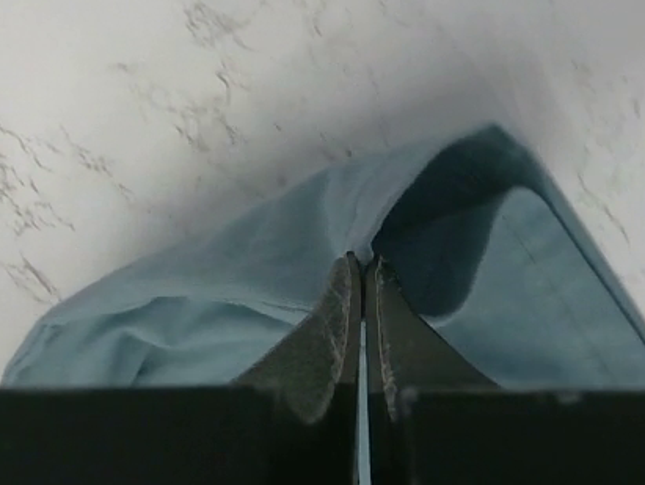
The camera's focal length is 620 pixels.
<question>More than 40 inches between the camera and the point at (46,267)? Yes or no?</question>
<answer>No</answer>
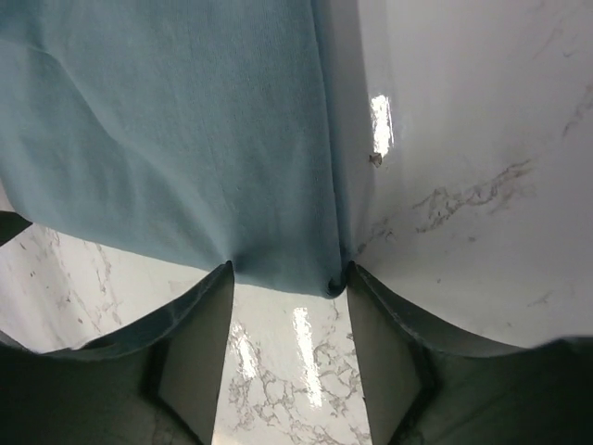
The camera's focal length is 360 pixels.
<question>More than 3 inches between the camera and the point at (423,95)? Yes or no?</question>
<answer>Yes</answer>
